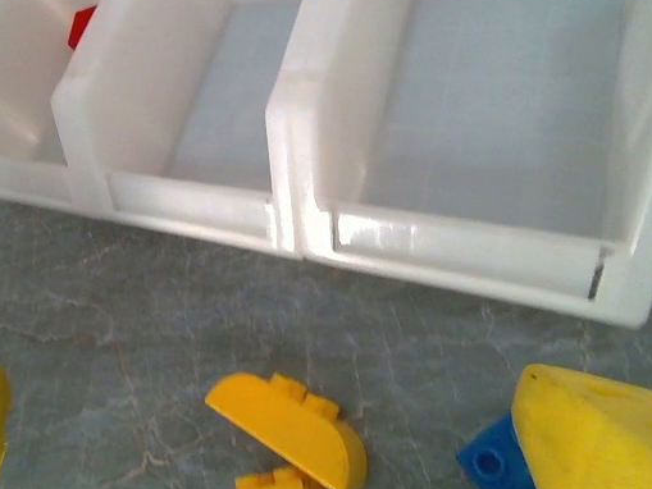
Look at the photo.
Seen from the wrist camera, the tray near column 282, row 225 is offset from the fingertips by 8 mm right.
The straight-line distance between the gripper tips and the yellow-orange half-round lego near column 288, row 429 is 104 mm.
The lateral and vertical move bringing the gripper in line with the blue lego near column 500, row 462 is 78 mm right and 77 mm down.
